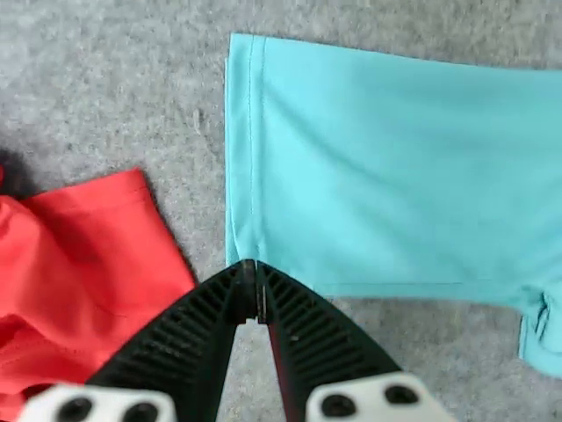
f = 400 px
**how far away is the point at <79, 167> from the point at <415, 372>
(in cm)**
24.8 centimetres.

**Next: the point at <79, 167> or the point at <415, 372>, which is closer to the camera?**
The point at <79, 167>.

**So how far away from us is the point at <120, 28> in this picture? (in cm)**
21.7 centimetres.

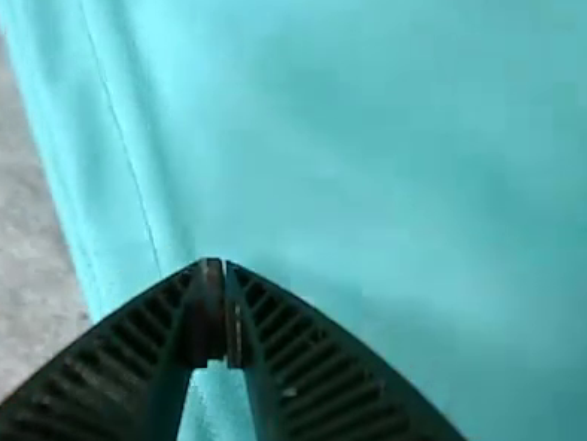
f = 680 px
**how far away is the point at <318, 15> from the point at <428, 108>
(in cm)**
2.9 centimetres.

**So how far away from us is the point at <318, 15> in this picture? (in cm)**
13.3 centimetres.

